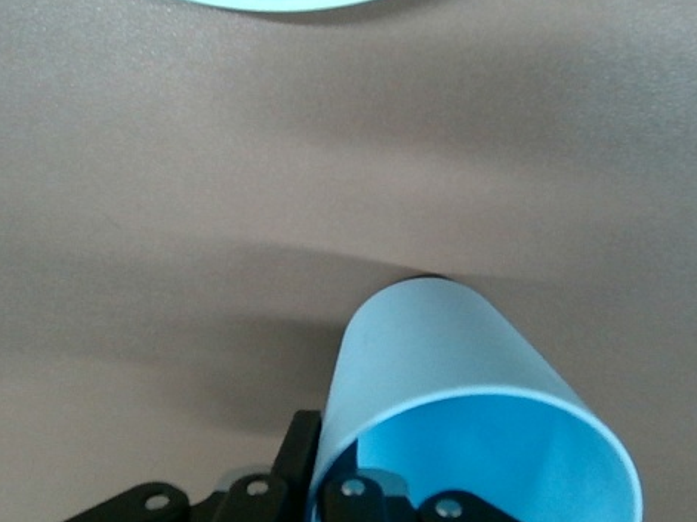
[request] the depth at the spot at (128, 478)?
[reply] ~229 mm
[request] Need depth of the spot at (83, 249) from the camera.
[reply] ~193 mm
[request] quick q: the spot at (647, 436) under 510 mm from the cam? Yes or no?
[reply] Yes
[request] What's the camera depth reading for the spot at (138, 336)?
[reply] ~205 mm
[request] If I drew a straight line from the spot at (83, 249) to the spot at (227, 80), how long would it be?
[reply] ~76 mm
